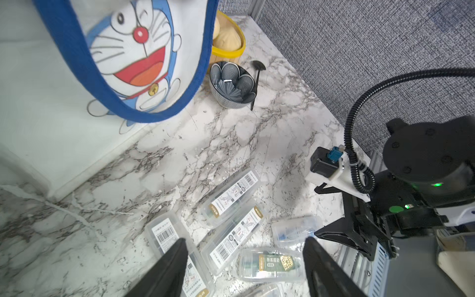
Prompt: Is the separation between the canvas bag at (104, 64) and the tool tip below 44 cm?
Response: yes

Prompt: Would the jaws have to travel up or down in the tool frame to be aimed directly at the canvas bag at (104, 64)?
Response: up

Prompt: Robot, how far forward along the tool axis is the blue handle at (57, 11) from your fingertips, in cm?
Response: 5.6 cm

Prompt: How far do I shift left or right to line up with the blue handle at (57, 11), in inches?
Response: left 4.2 in

